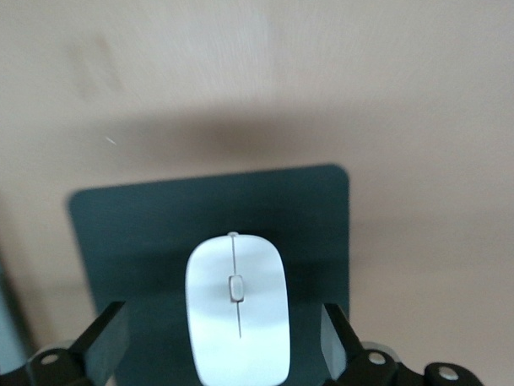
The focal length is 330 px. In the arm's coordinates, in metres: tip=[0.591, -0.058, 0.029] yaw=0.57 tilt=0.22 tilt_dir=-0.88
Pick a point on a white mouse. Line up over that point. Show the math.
White mouse: at (235, 275)
Spot straight below the gripper: (227, 285)
Offset right in the image ~ 0.005 m
Offset up in the image ~ 0.005 m
Image right, in the arm's axes = (cos(yaw), sin(yaw)) = (cos(0.57), sin(0.57)) = (0.842, 0.540)
Image up, in the arm's axes = (-sin(yaw), cos(yaw)) = (-0.540, 0.842)
Move = offset right * image right + offset up * image up = 0.005 * (0.842, 0.540) + 0.005 * (-0.540, 0.842) = (0.002, 0.007) m
Goal = tip + move = (0.591, -0.058) + (0.002, 0.007) = (0.593, -0.051) m
Distance to move = sqrt(0.002**2 + 0.007**2) = 0.007 m
Already lined up (within 0.02 m)? 0.007 < 0.02, so yes
